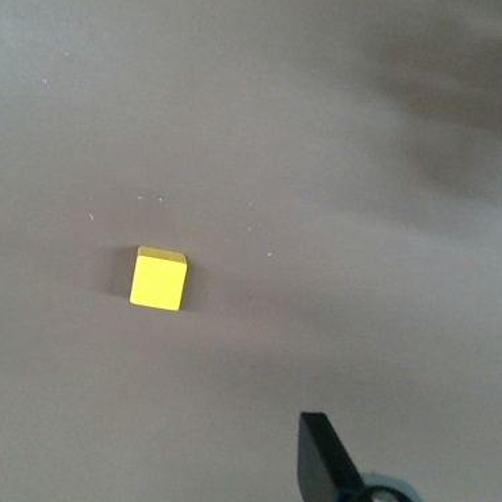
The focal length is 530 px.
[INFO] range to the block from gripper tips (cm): 35.4
